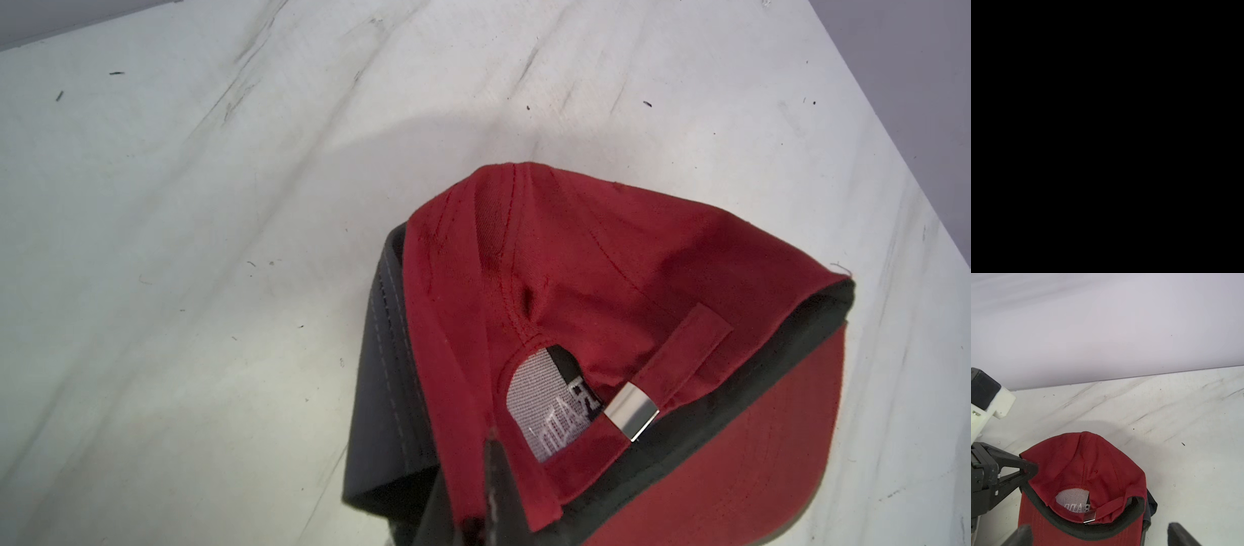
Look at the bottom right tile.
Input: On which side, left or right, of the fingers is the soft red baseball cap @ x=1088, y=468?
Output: left
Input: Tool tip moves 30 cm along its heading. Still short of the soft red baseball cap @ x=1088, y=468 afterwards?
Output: nope
